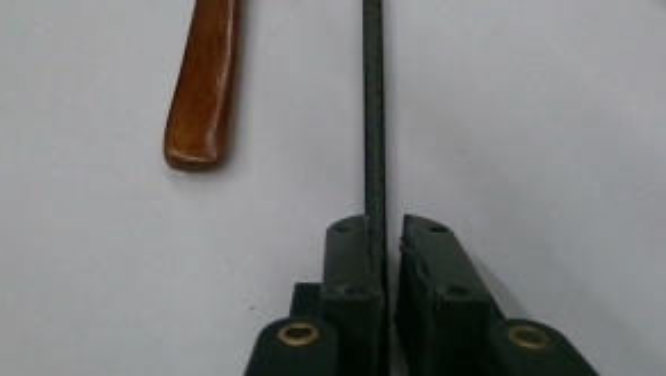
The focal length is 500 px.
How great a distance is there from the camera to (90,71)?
0.462 ft

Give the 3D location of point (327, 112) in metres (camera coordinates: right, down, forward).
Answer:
(-0.001, -0.019, 0.130)

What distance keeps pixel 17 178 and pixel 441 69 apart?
114mm

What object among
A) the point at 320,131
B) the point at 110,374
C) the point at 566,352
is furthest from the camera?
the point at 320,131

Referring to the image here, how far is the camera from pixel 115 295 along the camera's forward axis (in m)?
0.113

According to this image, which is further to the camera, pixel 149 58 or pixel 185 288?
pixel 149 58

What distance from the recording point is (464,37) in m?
0.137

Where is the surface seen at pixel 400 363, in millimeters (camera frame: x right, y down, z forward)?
(12, 32, 87)

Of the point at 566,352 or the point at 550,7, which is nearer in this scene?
the point at 566,352

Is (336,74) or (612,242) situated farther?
(336,74)

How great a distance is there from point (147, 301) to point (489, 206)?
82 mm

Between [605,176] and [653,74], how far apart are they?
0.034m

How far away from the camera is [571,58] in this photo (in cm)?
13.2

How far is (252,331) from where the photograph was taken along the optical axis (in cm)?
10.8

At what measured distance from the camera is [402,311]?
0.087 metres

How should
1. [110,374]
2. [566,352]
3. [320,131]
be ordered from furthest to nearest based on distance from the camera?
[320,131], [110,374], [566,352]

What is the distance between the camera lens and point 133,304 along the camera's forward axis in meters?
0.112

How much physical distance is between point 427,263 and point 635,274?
0.059m

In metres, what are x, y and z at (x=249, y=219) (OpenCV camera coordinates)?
(-0.020, 0.008, 0.119)

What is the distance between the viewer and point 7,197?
0.126 meters

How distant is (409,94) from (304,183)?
0.119ft

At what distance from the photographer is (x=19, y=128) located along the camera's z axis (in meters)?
0.135

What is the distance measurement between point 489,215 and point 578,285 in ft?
0.080
